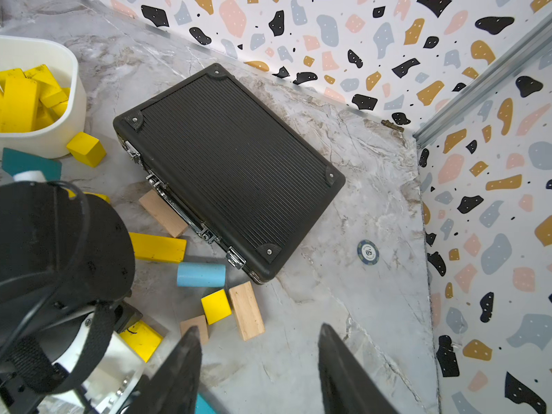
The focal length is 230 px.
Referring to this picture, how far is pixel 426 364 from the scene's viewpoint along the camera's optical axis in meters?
0.365

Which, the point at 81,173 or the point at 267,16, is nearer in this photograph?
the point at 81,173

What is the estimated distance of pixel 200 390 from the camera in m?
0.269

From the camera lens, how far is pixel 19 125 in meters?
0.281

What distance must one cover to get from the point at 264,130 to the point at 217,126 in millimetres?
73

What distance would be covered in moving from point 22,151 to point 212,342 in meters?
0.339

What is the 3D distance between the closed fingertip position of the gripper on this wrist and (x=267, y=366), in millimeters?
248

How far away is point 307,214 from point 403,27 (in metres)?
0.379

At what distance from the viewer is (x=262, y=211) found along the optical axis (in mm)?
313

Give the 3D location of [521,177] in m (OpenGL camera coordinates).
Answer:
(0.381, 0.044, -0.389)

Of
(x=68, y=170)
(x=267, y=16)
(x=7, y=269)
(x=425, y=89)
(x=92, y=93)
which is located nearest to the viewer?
(x=7, y=269)

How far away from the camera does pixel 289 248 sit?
0.305 metres

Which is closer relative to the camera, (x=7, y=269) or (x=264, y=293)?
(x=7, y=269)

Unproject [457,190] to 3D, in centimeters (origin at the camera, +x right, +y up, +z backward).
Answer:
(35.6, 3.0, -48.4)

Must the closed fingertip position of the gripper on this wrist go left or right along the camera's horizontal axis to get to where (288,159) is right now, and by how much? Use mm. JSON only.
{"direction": "right", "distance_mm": 23}

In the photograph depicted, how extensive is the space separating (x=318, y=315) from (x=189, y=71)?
1.553ft

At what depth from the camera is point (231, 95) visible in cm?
37.6

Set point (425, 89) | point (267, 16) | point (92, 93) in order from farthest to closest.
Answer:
point (425, 89) → point (267, 16) → point (92, 93)

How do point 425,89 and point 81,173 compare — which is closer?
point 81,173

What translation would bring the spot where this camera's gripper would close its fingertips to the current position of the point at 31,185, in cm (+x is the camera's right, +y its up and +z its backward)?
(-10.4, 5.9, -0.1)

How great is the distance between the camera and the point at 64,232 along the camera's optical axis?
0.318 feet

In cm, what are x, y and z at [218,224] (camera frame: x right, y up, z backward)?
(-7.3, -2.1, -28.9)

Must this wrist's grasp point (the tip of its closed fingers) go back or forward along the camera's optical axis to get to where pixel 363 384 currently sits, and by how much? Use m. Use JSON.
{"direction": "back", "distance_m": 0.028}

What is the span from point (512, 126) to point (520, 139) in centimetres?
3.0

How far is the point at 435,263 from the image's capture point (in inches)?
18.99

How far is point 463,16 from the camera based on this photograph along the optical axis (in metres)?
0.411

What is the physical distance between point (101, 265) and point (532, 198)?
531mm
